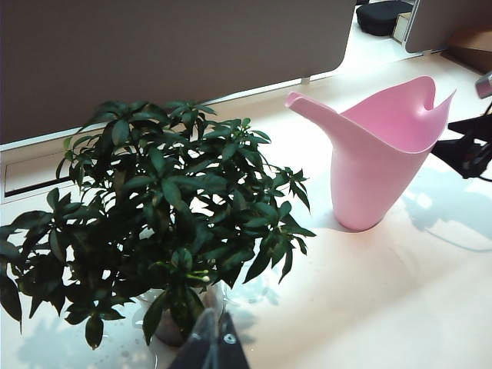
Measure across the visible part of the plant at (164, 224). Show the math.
Real size ≈ 20.8 cm
Edges: (9, 224), (297, 224)
Size in the image = 297 - 9 = 288 px
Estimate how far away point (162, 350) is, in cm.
44.5
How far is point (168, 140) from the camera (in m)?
0.260
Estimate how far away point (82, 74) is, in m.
0.657
